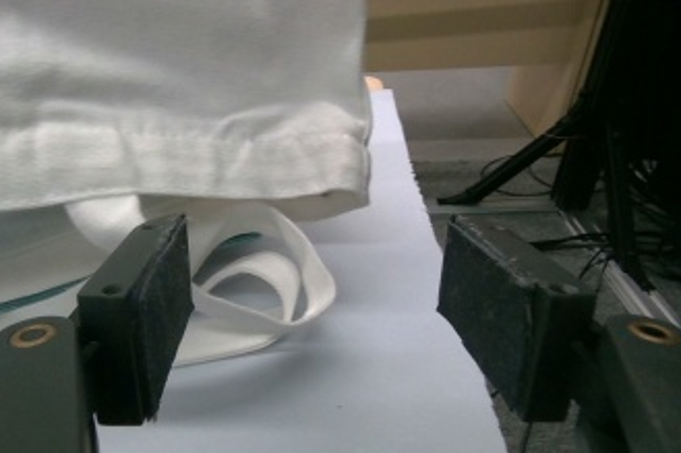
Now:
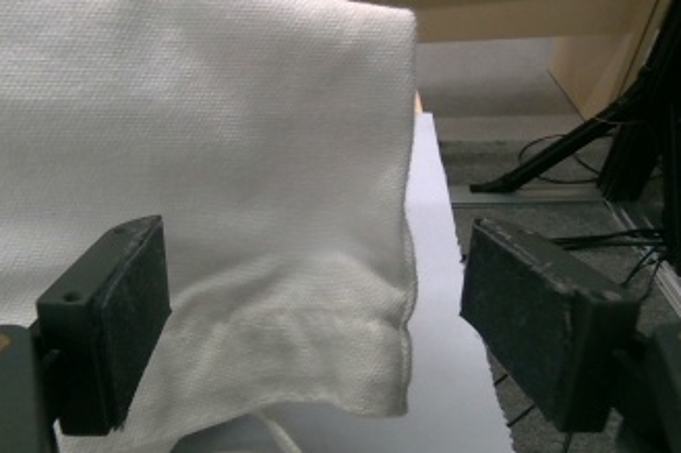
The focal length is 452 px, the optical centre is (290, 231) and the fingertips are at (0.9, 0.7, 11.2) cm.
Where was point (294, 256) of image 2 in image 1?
[294, 103]
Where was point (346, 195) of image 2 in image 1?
[327, 62]
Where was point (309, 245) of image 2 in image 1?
[304, 96]
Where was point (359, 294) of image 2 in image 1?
[336, 123]
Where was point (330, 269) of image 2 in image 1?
[318, 110]
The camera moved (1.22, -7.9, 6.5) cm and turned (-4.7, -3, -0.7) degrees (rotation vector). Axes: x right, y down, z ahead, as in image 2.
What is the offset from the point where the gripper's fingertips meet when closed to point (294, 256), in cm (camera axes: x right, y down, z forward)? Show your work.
Same point in image 1: (294, 103)
Lens distortion: small
Corrected for the turn = (294, 103) rotated by (4.7, 3, 0.7) degrees = (320, 62)
Disparity in y = 62 - 256 = -194 px
Pixels from centre = 62 - 231 = -169 px
Depth = (focal length * move down - pixels from centre * move ahead) / disparity = (452 * (-7.9) - (-169) * 6.5) / (-194) = (-3570.8 - (-1098.5)) / (-194) = -2472.3 / (-194) = 12.7 cm
Right of the camera = (x - centre x) * depth / focal length = (294 - 290) * 12.7 / 452 = 0.1 cm
Down from the camera = (y - centre y) * depth / focal length = (256 - 231) * 12.7 / 452 = 0.7 cm
Offset = (right, down, depth) - fingertips = (0.1, 0.7, 12.7) - (0.9, 0.7, 11.2) = (-0.8, 0.0, 1.5) cm
Would the fingertips close on that exact spot? maybe
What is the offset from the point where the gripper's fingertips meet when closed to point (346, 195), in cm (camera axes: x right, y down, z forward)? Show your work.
Same point in image 1: (327, 62)
Lens distortion: small
Corrected for the turn = (327, 62) rotated by (4.7, 3, 0.7) degrees = (355, 18)
Disparity in y = 18 - 195 = -177 px
Pixels from centre = 18 - 231 = -213 px
Depth = (focal length * move down - pixels from centre * move ahead) / disparity = (452 * (-7.9) - (-213) * 6.5) / (-177) = (-3570.8 - (-1384.5)) / (-177) = -2186.3 / (-177) = 12.4 cm
Right of the camera = (x - centre x) * depth / focal length = (346 - 290) * 12.4 / 452 = 1.5 cm
Down from the camera = (y - centre y) * depth / focal length = (195 - 231) * 12.4 / 452 = -1.0 cm
Offset = (right, down, depth) - fingertips = (1.5, -1.0, 12.4) - (0.9, 0.7, 11.2) = (0.6, -1.7, 1.2) cm
Would the fingertips close on that exact spot? no
